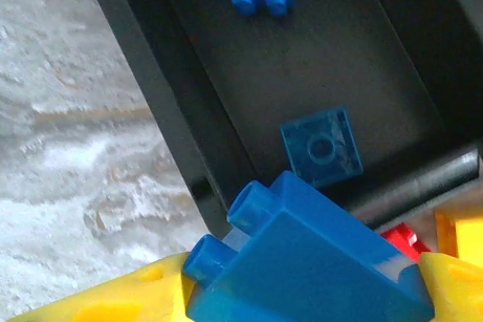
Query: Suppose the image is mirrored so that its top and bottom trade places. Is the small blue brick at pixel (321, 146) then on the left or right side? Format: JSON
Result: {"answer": "right"}
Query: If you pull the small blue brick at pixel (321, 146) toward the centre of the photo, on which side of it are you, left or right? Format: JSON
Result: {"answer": "left"}
